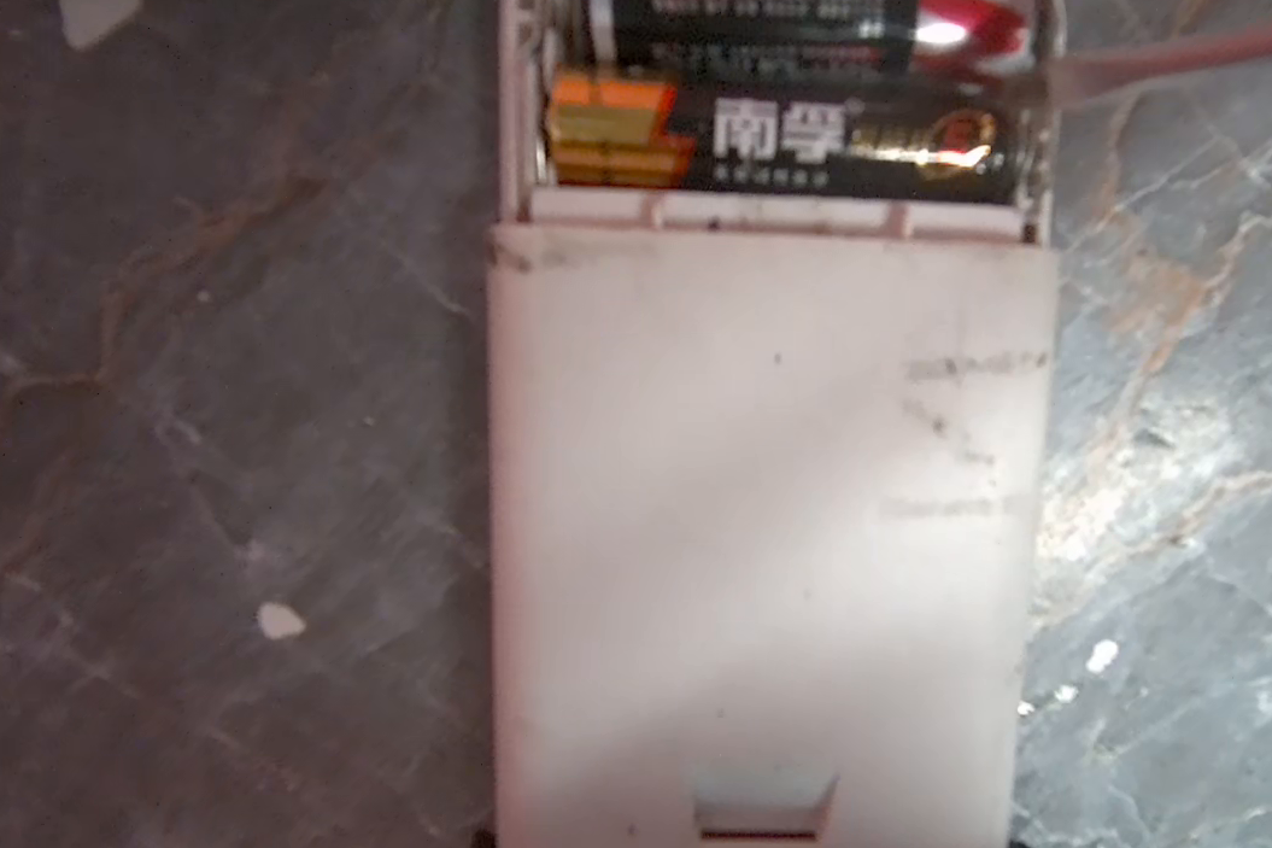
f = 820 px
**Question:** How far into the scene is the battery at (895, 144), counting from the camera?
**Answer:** 75 millimeters

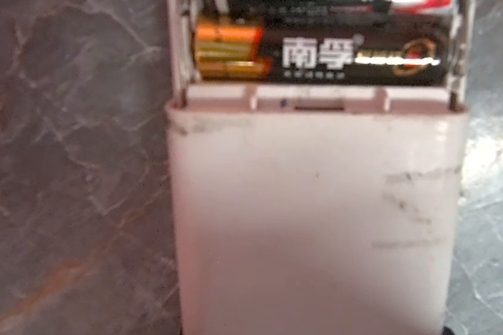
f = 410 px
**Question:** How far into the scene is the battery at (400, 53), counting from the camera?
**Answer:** 70 millimeters

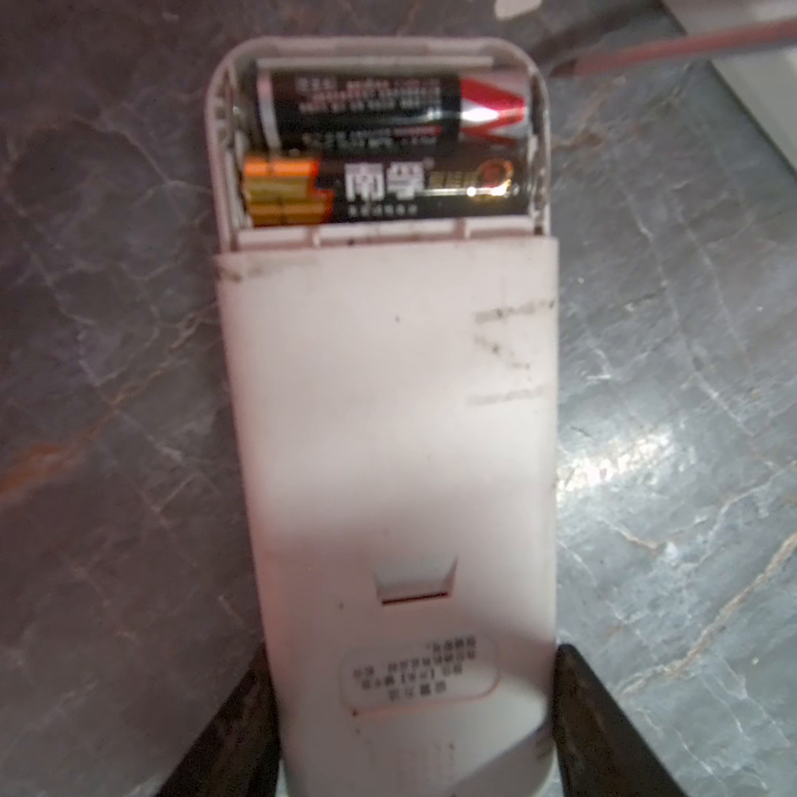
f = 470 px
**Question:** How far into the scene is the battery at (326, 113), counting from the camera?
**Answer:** 68 millimeters

